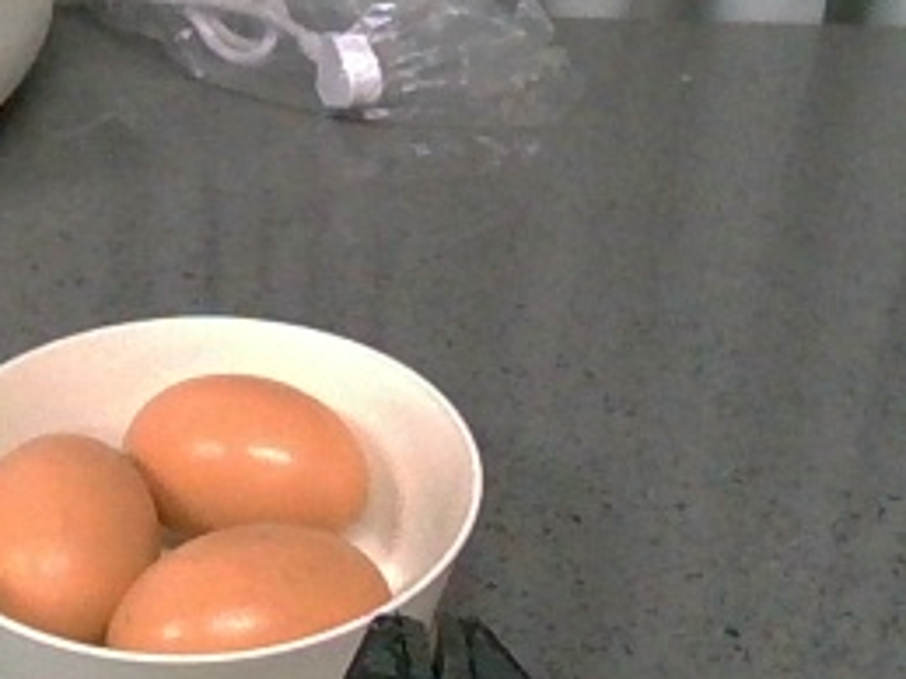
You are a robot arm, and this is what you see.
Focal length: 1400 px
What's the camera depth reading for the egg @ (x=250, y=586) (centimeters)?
26.1
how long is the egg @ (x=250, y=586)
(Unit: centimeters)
5.0
